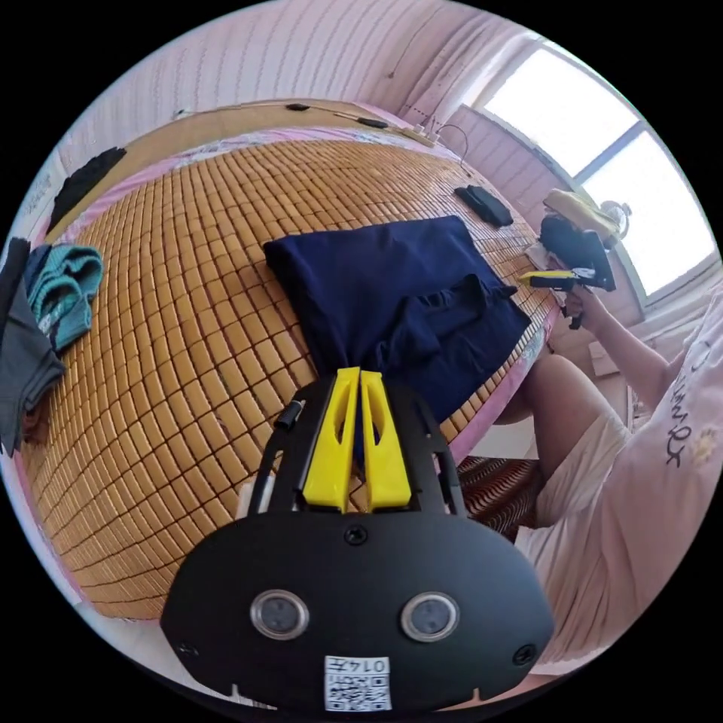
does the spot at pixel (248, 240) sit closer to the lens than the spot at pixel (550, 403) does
Yes
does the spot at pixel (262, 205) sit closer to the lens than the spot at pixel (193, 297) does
No
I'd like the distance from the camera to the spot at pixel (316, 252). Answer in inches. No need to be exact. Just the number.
14
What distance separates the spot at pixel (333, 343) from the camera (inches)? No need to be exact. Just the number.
13
